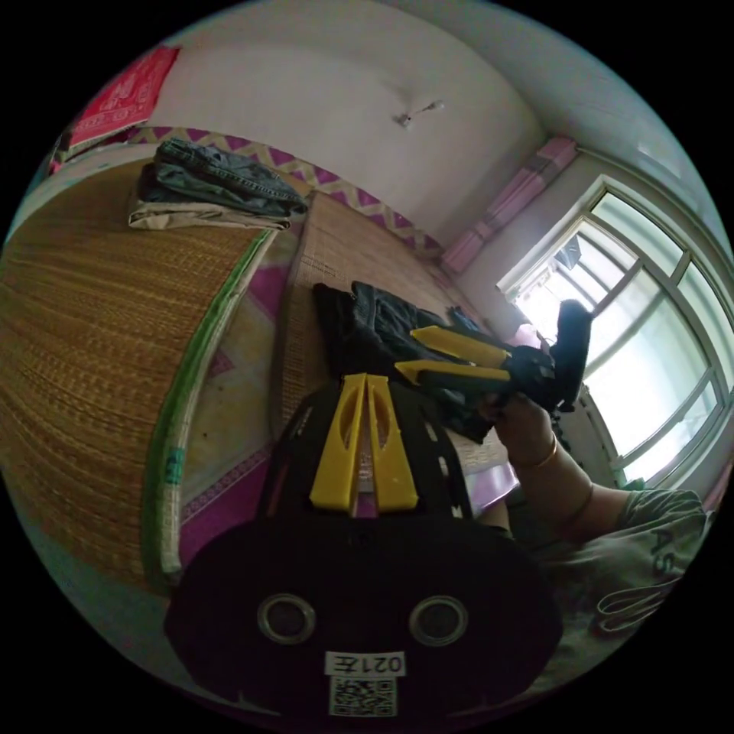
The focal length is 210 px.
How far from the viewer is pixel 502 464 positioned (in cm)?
54.1

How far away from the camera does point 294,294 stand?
1.429 ft

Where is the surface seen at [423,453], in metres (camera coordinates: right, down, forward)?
(0.021, 0.029, 0.077)

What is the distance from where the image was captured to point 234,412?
0.241m

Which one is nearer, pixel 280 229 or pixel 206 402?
pixel 206 402

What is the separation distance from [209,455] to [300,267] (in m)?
0.492

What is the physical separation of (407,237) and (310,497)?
2.649 metres

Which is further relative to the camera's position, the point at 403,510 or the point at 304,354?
the point at 304,354

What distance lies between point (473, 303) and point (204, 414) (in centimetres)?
235.5

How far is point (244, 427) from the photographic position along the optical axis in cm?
23.9

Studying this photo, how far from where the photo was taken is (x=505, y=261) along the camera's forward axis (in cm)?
174.3

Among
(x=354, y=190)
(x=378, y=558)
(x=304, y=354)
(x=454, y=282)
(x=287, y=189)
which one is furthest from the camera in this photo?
(x=454, y=282)

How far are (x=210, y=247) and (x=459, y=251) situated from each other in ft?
7.780

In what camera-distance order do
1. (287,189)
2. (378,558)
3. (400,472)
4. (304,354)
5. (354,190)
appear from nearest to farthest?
(378,558)
(400,472)
(304,354)
(287,189)
(354,190)

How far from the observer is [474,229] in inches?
73.61

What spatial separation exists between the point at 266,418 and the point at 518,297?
2302 millimetres

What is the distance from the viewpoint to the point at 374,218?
191.8 centimetres

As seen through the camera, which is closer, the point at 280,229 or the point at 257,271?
the point at 257,271

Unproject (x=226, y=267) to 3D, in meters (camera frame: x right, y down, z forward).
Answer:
(-0.274, -0.205, 0.334)

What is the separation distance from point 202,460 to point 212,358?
143 mm

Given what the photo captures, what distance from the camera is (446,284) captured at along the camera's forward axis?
1.805 metres

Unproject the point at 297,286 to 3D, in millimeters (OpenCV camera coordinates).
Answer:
(-166, -203, 458)

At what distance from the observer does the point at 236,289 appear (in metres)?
0.327
